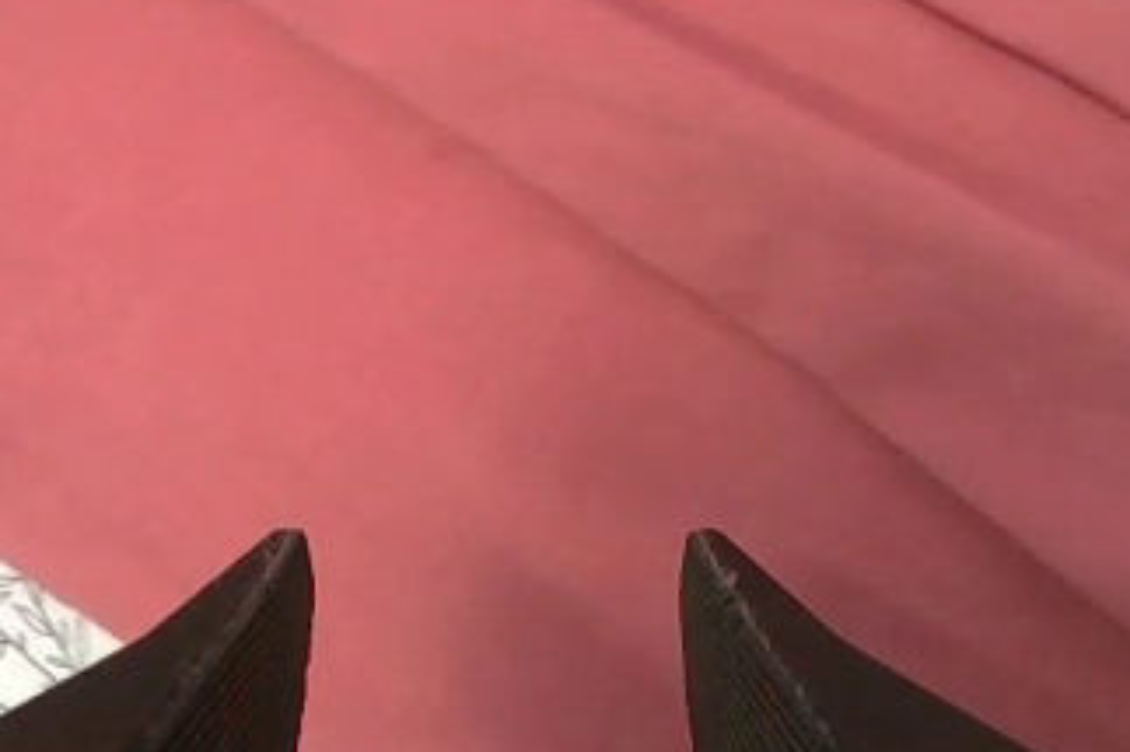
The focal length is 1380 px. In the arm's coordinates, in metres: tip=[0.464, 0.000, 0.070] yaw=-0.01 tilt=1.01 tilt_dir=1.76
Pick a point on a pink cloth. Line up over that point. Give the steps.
Pink cloth: pixel (498, 57)
Going straight down, the gripper lands at: (610, 556)
Offset right in the image ≈ -0.017 m
Offset up in the image ≈ 0.076 m
Image right, in the arm's axes = (cos(yaw), sin(yaw)) = (cos(-0.01), sin(-0.01)) = (1.000, -0.010)
Image up, in the arm's axes = (-sin(yaw), cos(yaw)) = (0.010, 1.000)
Move = offset right × image right + offset up × image up = -0.017 × (1.000, -0.010) + 0.076 × (0.010, 1.000) = (-0.016, 0.076) m
New position = tip + move = (0.464, 0.000) + (-0.016, 0.076) = (0.448, 0.076) m
Distance to move = √((-0.016)² + 0.076²) = 0.078 m
Lined up to begin with (within 0.02 m)? 0.078 ≥ 0.02, so no
